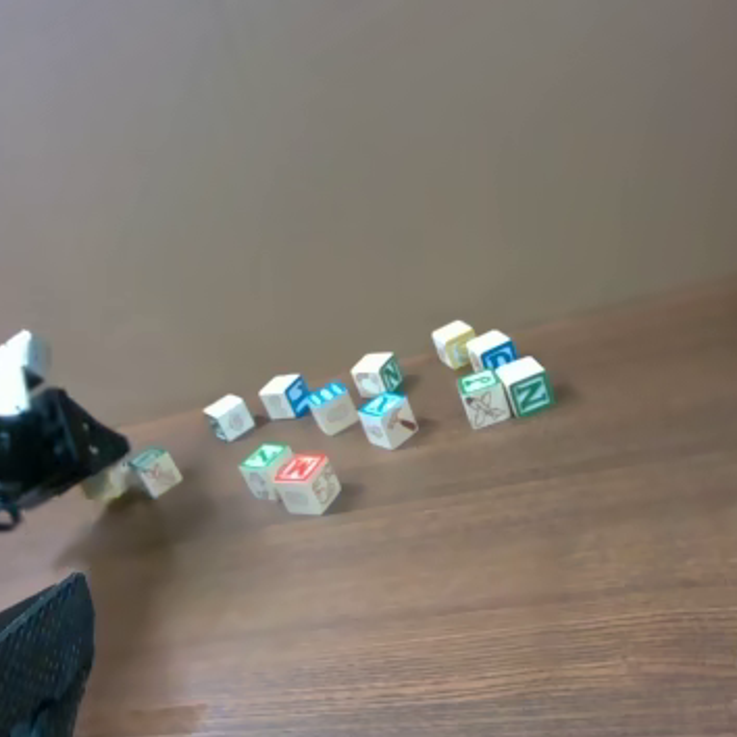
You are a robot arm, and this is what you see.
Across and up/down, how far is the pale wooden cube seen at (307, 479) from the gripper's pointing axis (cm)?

left: 7.7 centimetres / down: 18.2 centimetres

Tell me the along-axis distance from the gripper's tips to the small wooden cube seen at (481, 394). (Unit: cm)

roughly 36.4 centimetres

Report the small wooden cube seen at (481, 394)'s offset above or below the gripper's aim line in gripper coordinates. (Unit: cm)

down: 14.5 centimetres

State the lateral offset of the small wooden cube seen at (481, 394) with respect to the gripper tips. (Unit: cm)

right: 4.3 centimetres

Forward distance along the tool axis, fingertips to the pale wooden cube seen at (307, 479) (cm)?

roughly 31.0 centimetres

